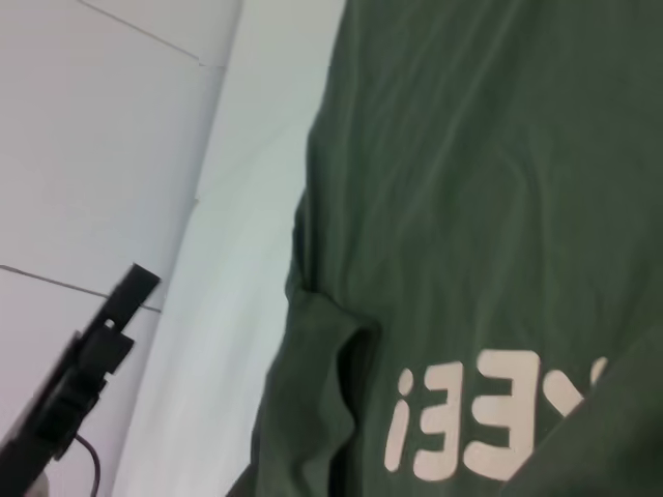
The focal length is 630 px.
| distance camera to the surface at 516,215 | 297 millimeters |
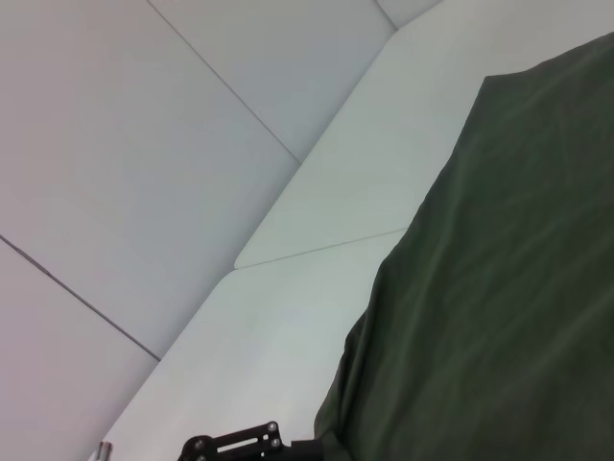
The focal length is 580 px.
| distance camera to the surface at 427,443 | 333 millimeters |
